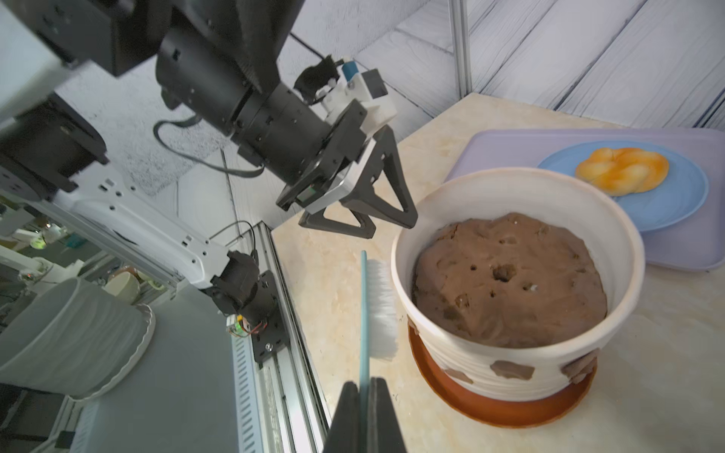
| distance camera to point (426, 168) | 59.8 cm |
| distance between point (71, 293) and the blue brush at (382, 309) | 77.2 cm |
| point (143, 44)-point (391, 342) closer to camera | Point (391, 342) |
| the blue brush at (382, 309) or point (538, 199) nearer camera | The blue brush at (382, 309) |
